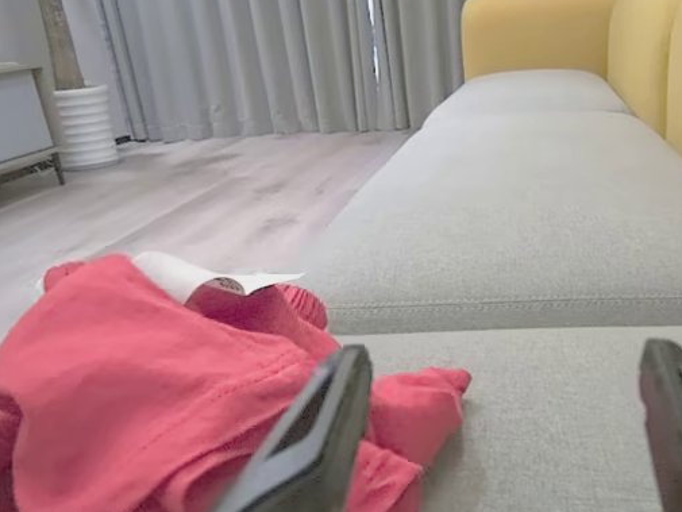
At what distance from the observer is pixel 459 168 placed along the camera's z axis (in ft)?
3.29

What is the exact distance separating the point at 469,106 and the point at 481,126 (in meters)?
0.50

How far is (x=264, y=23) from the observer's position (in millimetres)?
3836

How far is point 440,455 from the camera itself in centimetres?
31.4

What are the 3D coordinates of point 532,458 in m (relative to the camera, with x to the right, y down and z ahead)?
(0.090, 0.096, 0.301)

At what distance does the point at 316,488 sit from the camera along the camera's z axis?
8.3 centimetres

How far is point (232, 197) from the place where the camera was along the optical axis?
2627 mm

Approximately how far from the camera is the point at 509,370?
1.283 feet

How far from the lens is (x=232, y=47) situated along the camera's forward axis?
3930 mm

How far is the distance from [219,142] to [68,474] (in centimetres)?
382.3

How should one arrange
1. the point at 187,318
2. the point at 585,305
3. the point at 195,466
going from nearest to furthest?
1. the point at 195,466
2. the point at 187,318
3. the point at 585,305

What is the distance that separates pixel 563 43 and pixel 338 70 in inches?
59.11

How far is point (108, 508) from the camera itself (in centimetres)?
17.7

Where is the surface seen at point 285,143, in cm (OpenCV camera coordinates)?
(-26.4, -57.2, 364.3)

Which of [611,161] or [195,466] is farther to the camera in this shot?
[611,161]

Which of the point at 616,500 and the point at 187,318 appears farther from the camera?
the point at 616,500

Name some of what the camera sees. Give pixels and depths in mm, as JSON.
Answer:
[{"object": "garment", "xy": [130, 377], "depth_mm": 200}]

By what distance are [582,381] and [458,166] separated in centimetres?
67.3
